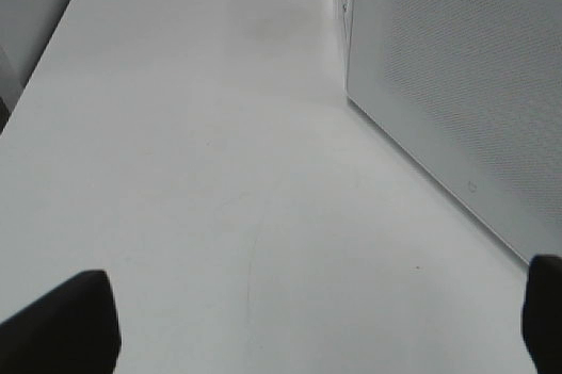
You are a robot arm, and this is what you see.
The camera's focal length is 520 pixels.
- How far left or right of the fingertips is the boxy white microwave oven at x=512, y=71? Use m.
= 0.128 right
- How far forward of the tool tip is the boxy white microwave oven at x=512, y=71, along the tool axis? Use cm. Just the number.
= 24.9
